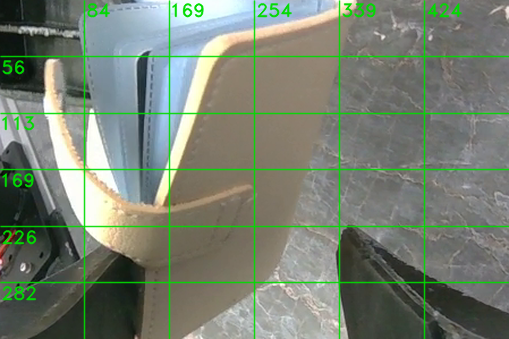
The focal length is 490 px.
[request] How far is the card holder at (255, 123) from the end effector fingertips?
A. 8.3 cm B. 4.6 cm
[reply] B.
